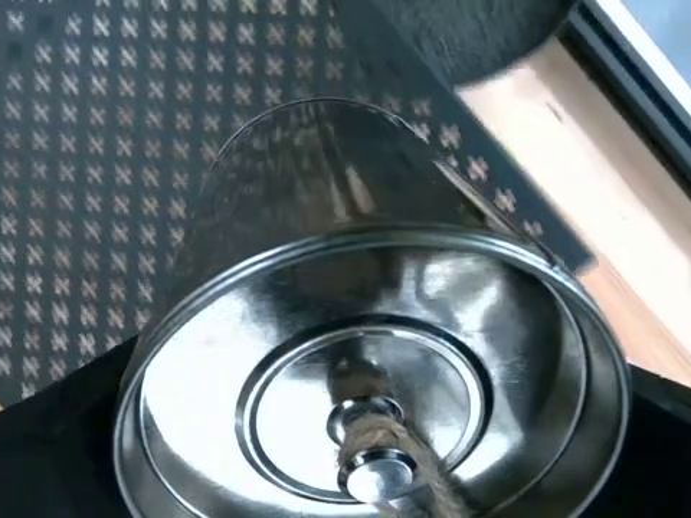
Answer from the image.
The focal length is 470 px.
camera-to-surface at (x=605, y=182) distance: 31.9 centimetres
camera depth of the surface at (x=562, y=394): 8.6 centimetres
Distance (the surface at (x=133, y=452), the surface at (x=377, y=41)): 16.2 centimetres
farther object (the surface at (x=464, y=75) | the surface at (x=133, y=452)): the surface at (x=464, y=75)
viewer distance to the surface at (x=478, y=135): 18.2 centimetres
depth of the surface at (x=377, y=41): 17.8 centimetres
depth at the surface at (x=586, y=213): 31.9 centimetres
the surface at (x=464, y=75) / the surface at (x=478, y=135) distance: 7.0 centimetres
